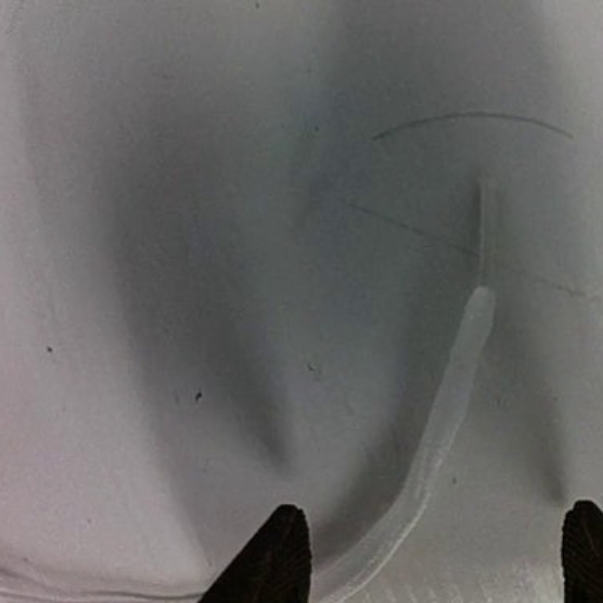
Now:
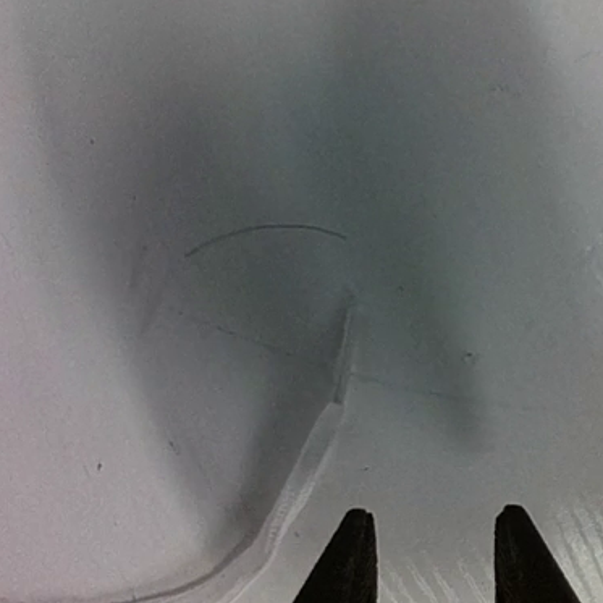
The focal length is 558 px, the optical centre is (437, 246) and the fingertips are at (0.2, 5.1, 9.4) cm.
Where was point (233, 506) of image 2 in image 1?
[379, 444]
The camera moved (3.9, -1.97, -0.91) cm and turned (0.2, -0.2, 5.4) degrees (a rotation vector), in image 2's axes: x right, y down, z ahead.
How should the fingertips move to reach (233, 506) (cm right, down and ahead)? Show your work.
Same point in image 1: (379, 444)
Lens distortion: too large to triangulate
Depth ≈ 11.2 cm
Right of the camera ≈ -4.7 cm
Down from the camera ≈ 5.9 cm
Offset = (right, down, depth) - fingertips = (-4.7, 5.9, 11.2) - (0.2, 5.1, 9.4) = (-4.9, 0.8, 1.8) cm
Between the fingers? maybe
